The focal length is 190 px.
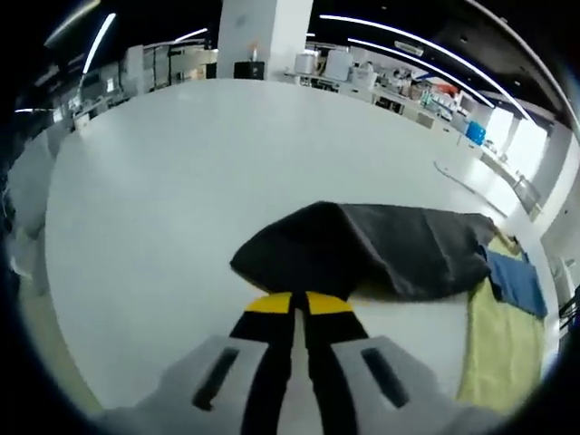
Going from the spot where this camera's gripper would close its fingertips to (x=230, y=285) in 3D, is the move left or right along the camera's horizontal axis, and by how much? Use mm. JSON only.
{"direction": "left", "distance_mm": 46}

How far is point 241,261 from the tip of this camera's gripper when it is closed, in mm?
47

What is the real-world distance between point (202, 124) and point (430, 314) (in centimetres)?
47.9

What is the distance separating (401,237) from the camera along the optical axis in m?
0.182

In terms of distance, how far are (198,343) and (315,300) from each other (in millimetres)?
83

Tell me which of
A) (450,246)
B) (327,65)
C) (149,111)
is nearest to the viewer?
(450,246)

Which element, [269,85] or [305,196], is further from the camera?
[269,85]

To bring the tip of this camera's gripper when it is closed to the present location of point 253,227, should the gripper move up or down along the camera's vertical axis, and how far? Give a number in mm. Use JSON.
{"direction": "up", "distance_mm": 40}

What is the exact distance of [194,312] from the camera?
0.354 feet

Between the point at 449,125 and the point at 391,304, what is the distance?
8.163 ft

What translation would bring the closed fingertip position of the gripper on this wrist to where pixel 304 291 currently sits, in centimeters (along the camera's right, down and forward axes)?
(0.8, 0.3, 0.5)

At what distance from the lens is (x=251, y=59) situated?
153.8 centimetres

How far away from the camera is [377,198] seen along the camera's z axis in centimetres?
22.6

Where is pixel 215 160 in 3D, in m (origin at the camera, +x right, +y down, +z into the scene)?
(-0.113, -0.076, 0.242)

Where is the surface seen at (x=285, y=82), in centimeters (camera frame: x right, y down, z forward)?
(-15.0, -167.5, 199.9)

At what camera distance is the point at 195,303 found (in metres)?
0.113

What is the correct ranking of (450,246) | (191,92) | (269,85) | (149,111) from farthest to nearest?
(269,85) > (191,92) > (149,111) > (450,246)

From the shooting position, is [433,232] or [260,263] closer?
[260,263]

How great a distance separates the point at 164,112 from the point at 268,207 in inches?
21.59

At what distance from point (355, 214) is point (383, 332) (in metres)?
0.122

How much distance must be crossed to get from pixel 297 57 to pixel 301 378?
2.405m

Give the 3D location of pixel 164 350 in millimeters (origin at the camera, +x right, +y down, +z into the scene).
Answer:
(-89, 90, 82)

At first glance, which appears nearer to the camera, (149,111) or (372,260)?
(372,260)

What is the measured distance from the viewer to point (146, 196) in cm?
17.8

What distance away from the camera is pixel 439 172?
0.344 metres

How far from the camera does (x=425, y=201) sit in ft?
0.797

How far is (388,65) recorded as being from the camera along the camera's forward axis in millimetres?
4055
